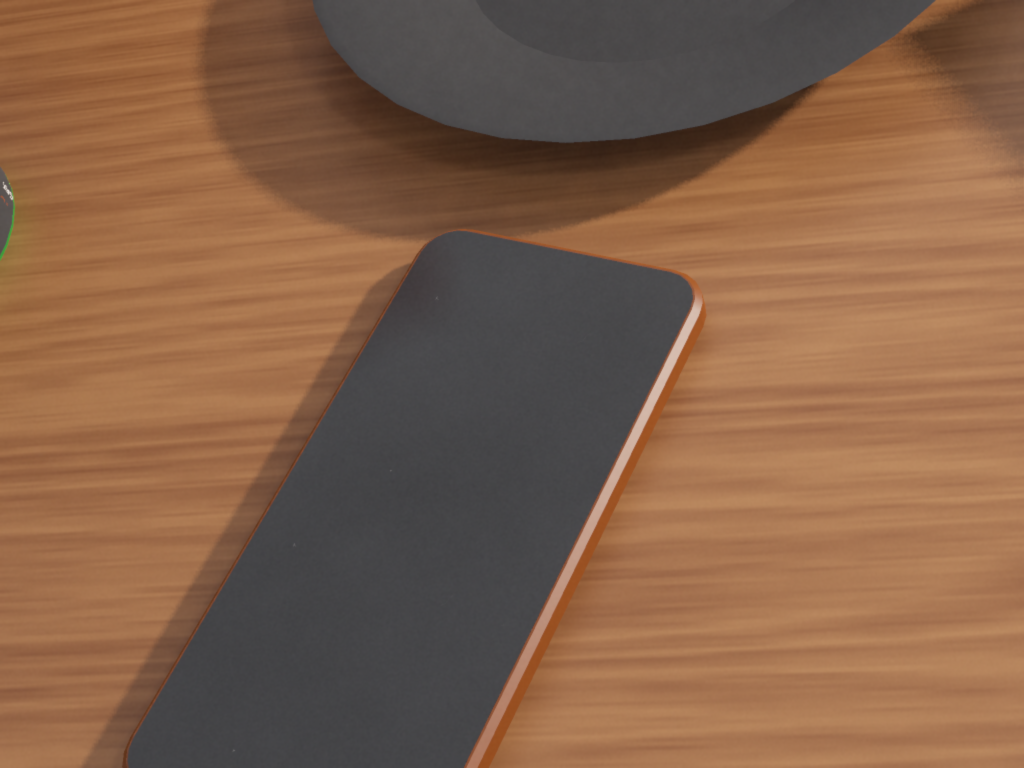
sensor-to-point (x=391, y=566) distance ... 397 millimeters
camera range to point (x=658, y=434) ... 410 millimeters
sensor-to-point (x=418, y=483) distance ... 409 millimeters
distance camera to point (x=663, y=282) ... 425 millimeters
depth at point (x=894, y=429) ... 394 millimeters
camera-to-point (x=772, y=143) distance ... 454 millimeters
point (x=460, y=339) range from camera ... 431 millimeters
